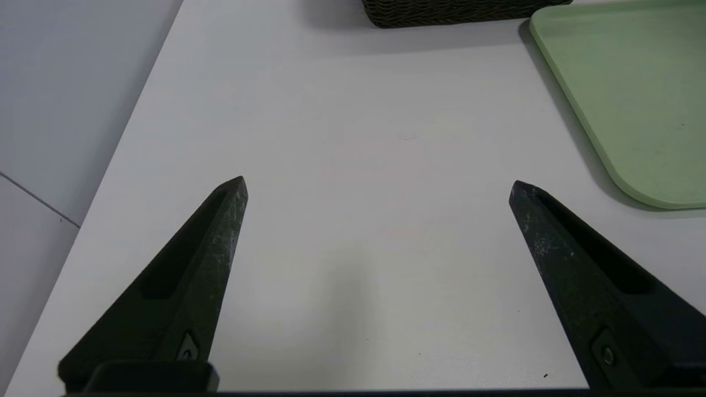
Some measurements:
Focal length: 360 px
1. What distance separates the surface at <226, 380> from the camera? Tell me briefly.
Estimated at 8.6 inches.
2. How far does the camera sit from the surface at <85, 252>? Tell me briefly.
10.8 inches, roughly.
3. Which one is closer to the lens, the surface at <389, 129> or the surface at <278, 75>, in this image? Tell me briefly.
The surface at <389, 129> is closer.
